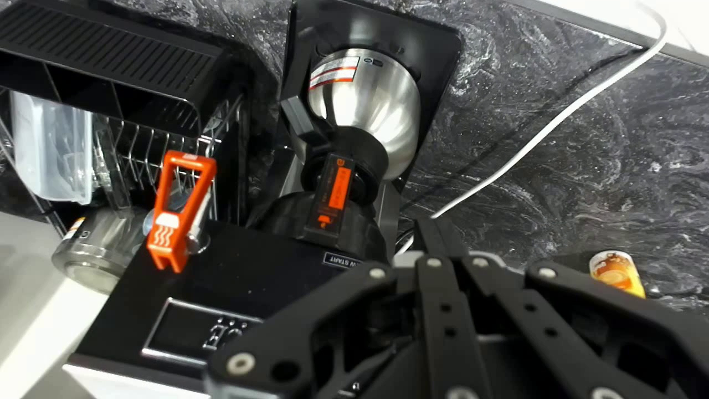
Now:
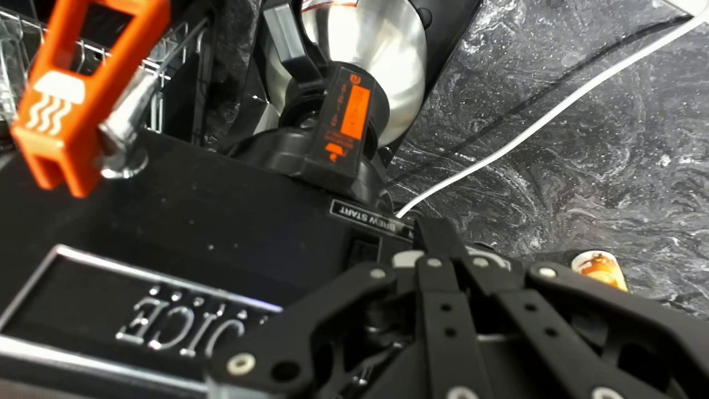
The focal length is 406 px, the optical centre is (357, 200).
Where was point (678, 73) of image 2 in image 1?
[647, 94]
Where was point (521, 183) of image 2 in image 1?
[526, 195]
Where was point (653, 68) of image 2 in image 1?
[623, 92]
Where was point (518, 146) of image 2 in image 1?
[515, 165]
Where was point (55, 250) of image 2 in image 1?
[168, 301]
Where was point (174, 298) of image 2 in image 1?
[231, 324]
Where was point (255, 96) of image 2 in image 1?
[285, 146]
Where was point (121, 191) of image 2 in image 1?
[196, 262]
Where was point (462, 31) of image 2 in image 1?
[447, 80]
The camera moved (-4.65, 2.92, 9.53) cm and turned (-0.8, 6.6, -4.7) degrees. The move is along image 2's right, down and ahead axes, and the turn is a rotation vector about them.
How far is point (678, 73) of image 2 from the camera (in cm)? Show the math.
In image 1: (647, 94)
Lens distortion: small
Corrected for the turn = (647, 94) rotated by (0.8, -6.6, 4.7) degrees = (589, 116)
Disparity in x = 589 − 678 = -89 px
Pixels from centre = 589 − 357 = 232 px
Depth = (focal length × move right − pixels from centre × move ahead) / disparity = (406 × (-4.65) − 232 × 9.53) / (-89) = (-1887.9 − 2210.96) / (-89) = -4098.86 / (-89) = 46.1 cm
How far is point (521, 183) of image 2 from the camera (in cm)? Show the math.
In image 1: (526, 195)
Lens distortion: small
Corrected for the turn = (526, 195) rotated by (0.8, -6.6, 4.7) degrees = (474, 201)
Disparity in x = 474 − 521 = -47 px
Pixels from centre = 474 − 357 = 117 px
Depth = (focal length × move right − pixels from centre × move ahead) / disparity = (406 × (-4.65) − 117 × 9.53) / (-47) = (-1887.9 − 1115.01) / (-47) = -3002.91 / (-47) = 63.9 cm
